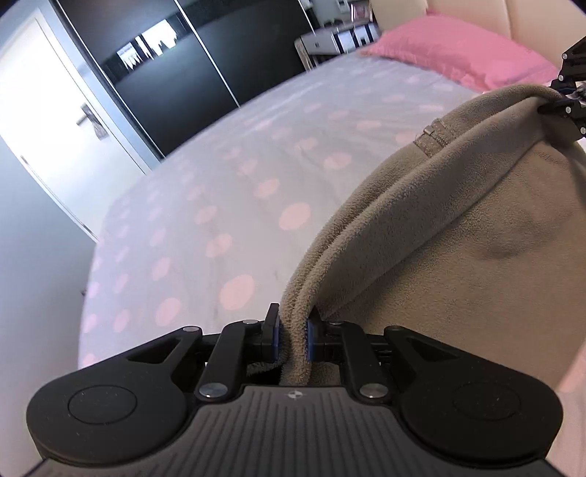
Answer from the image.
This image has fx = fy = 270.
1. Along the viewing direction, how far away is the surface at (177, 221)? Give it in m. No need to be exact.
The depth is 0.74 meters.
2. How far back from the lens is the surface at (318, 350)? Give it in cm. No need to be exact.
That's 10 centimeters.
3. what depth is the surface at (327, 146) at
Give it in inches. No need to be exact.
Approximately 26 inches.
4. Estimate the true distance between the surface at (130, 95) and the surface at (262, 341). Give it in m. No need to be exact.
That's roughly 2.36 meters.
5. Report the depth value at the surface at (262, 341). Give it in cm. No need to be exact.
It's 10 centimeters away.
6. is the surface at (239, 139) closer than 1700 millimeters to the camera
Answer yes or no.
yes
